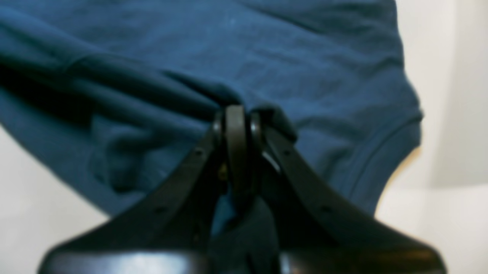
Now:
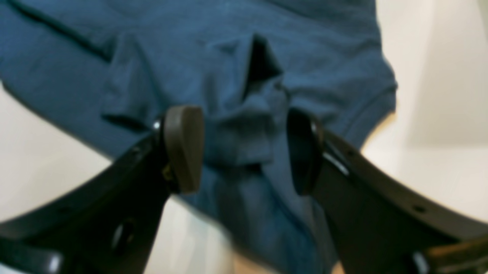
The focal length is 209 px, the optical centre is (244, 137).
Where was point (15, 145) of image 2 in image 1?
[3, 175]
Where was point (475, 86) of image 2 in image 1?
out of view
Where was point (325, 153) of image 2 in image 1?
on the gripper
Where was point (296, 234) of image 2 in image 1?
out of view
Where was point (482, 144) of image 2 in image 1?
out of view
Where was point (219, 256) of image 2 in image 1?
out of view
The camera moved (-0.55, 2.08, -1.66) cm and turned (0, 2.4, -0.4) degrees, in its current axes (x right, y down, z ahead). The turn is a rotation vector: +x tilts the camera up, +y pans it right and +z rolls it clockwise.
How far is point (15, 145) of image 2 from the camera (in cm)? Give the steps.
Same point in image 1: (3, 175)
Lens distortion: too large to triangulate
Estimated depth: about 16.1 cm
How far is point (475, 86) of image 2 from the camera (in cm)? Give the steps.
Same point in image 1: out of view, so can't triangulate
Estimated depth: about 22.7 cm
